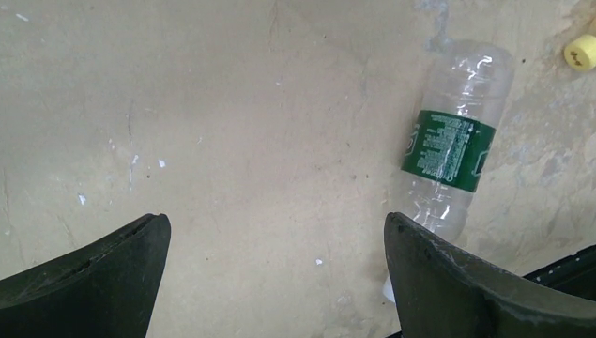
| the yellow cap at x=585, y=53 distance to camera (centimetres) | 35.5 |
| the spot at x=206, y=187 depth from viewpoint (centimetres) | 35.0 |
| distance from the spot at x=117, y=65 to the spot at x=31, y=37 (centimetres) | 6.8 |
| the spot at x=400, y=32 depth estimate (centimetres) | 36.0 |
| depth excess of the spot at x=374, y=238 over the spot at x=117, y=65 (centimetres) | 5.4 |
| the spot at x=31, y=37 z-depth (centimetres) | 31.4 |
